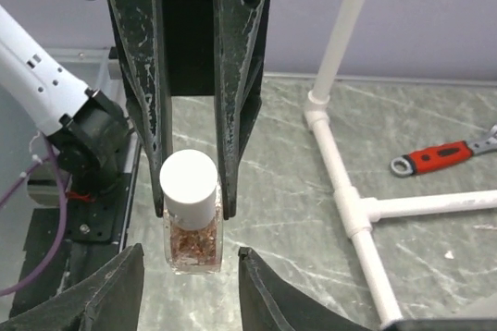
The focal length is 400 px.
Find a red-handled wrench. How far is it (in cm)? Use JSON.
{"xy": [428, 159], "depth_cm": 60.2}
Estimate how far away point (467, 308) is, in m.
0.338
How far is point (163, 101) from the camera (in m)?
0.152
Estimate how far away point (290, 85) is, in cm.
70.1
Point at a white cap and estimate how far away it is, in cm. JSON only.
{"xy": [189, 172], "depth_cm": 10.8}
